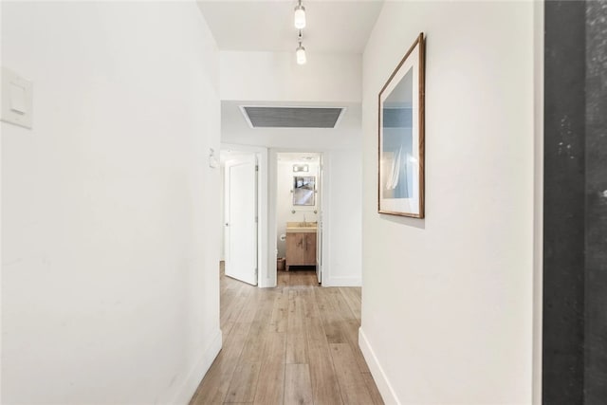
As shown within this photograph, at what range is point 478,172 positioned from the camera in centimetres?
82

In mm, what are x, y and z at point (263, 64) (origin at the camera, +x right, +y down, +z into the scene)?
(-339, -1157, 2281)

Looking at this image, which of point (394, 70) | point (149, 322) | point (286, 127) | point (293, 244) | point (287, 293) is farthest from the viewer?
point (293, 244)

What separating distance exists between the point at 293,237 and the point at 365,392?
11.2 feet

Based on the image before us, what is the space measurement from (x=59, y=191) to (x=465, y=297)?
1.30 metres

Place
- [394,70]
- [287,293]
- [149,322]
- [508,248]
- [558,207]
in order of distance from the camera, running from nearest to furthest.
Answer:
[558,207]
[508,248]
[149,322]
[394,70]
[287,293]

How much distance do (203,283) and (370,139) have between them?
1.62m

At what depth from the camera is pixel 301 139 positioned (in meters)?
3.74

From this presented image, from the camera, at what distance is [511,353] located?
0.70 m

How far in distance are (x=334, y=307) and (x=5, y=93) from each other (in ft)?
10.6

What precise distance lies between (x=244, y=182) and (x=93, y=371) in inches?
134

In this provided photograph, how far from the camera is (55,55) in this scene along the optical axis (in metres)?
0.79

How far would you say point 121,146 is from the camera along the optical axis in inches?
42.0

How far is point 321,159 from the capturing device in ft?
13.8

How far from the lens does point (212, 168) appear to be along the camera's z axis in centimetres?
210

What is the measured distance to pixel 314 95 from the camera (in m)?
2.30

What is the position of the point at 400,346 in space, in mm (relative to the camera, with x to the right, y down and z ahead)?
(516, 766, 1440)

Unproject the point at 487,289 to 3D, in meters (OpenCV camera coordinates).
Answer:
(0.53, 0.25, 0.79)

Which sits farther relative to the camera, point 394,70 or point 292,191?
point 292,191

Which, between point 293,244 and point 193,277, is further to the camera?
point 293,244

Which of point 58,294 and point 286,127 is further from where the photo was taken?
point 286,127

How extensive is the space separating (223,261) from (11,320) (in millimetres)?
5253

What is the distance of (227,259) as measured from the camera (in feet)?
15.2
